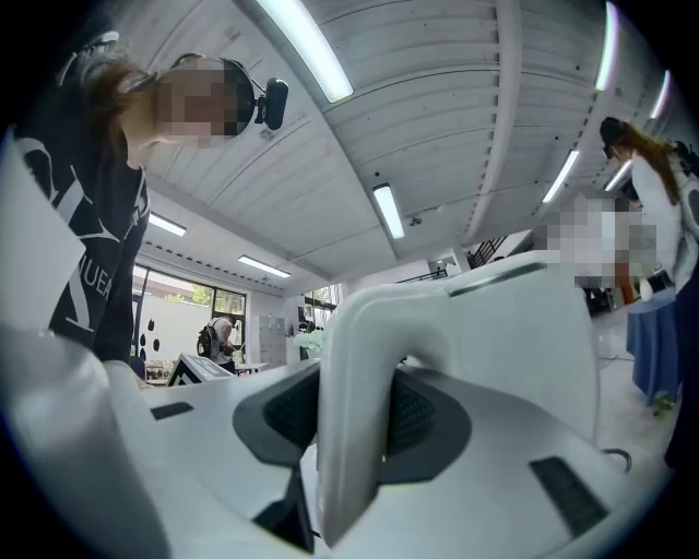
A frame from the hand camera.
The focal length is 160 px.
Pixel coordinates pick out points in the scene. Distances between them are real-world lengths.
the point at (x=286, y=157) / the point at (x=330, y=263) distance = 272 centimeters
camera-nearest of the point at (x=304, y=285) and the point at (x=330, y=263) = The point at (x=330, y=263)
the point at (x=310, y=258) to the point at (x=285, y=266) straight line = 73 centimeters
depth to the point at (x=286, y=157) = 149 centimeters
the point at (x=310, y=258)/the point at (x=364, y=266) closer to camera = The point at (x=310, y=258)
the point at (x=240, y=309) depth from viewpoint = 423 centimeters
